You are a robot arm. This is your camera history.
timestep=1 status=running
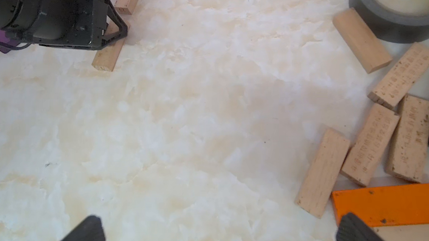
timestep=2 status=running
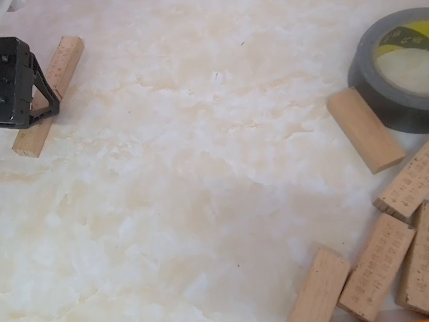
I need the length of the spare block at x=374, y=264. Around 7.6 cm.
